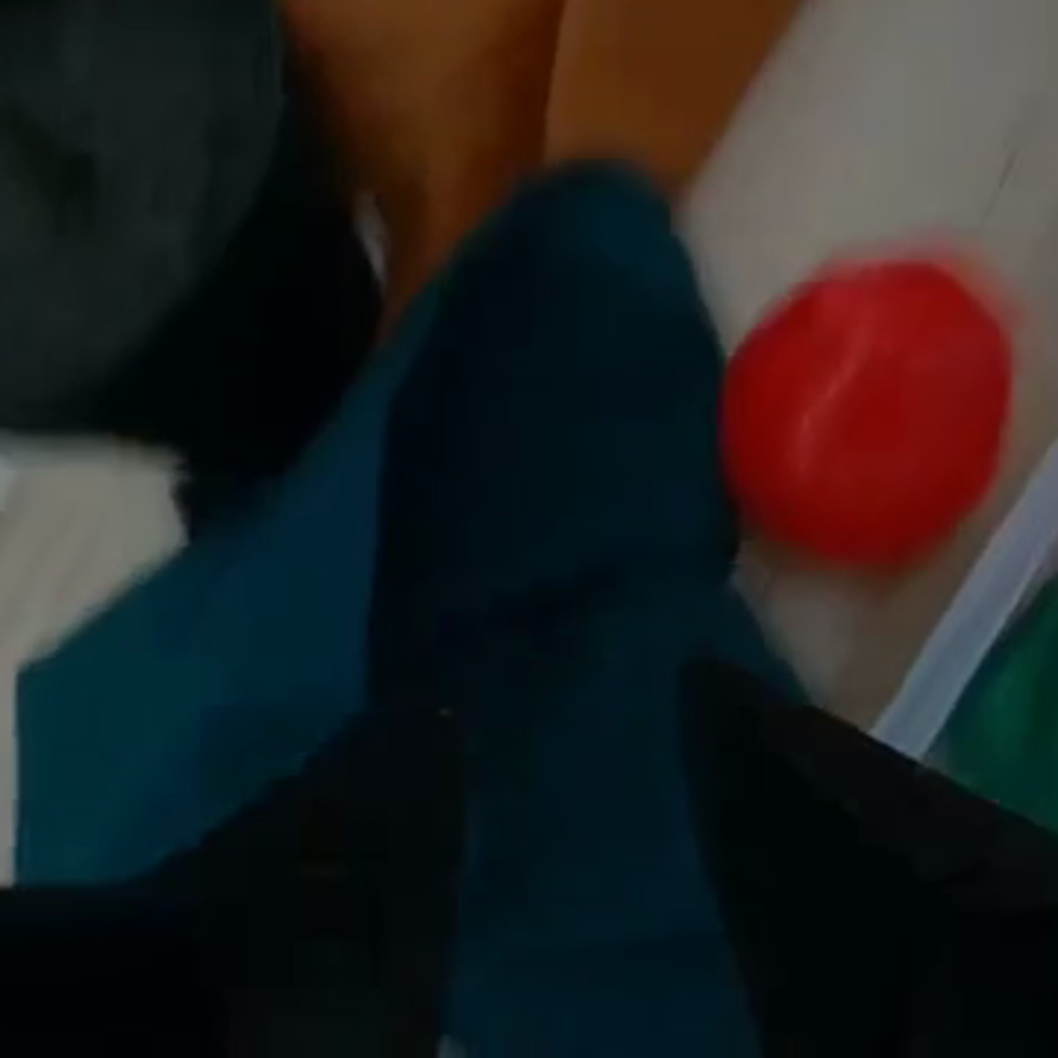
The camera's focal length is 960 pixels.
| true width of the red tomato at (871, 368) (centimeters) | 5.2 |
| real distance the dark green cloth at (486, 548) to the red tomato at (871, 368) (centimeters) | 9.0 |
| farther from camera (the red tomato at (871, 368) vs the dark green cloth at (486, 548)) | dark green cloth |
